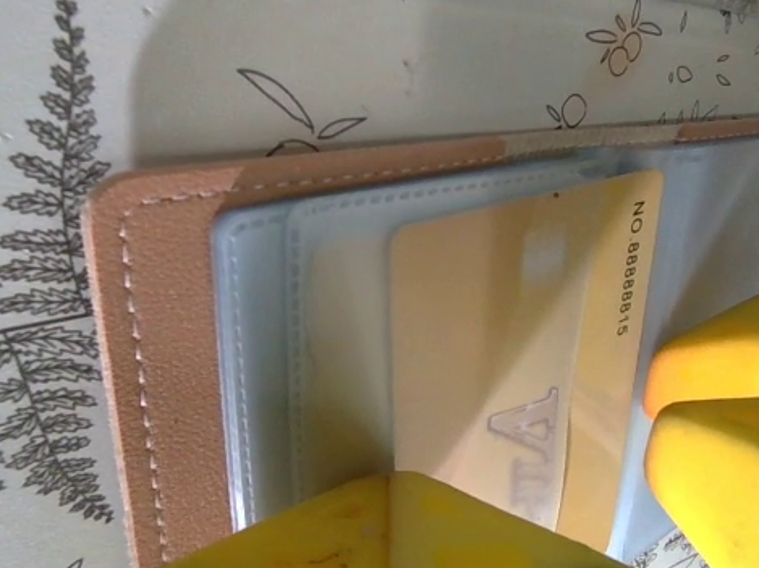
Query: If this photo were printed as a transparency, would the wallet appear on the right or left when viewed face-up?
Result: left
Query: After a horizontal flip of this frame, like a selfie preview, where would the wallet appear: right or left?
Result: right
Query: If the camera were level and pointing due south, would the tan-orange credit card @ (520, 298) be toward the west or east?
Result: west
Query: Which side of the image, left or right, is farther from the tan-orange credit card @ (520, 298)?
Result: left
